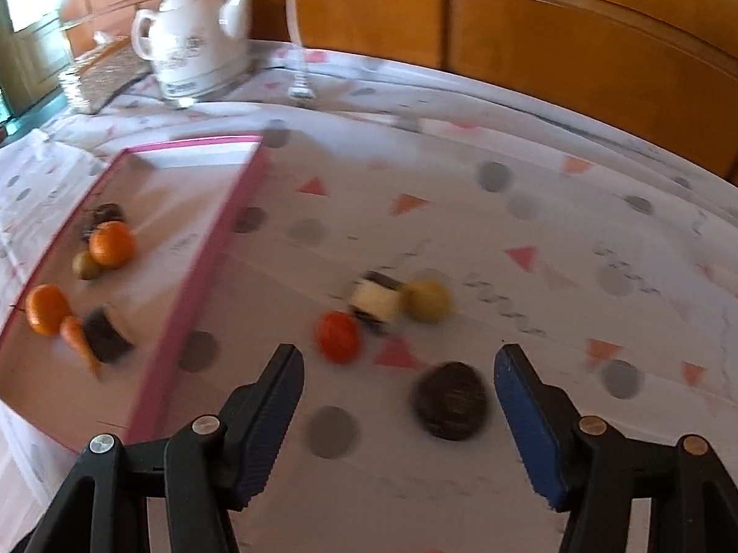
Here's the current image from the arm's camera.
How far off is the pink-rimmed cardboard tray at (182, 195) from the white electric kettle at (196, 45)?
~0.243 m

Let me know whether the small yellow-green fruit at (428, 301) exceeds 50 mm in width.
No

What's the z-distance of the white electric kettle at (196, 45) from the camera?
~0.396 m

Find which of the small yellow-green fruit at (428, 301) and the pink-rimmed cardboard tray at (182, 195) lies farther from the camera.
The pink-rimmed cardboard tray

